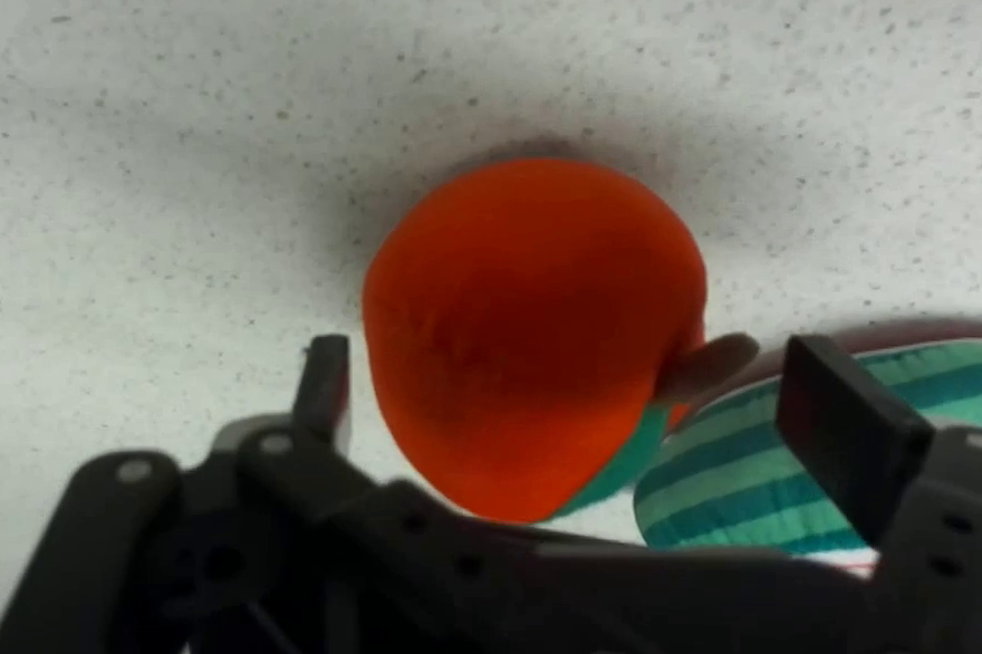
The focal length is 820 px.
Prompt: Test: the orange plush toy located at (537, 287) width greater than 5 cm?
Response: yes

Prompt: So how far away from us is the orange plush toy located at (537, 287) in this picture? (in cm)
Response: Seen from the camera, the orange plush toy located at (537, 287) lies at a depth of 17.7 cm.

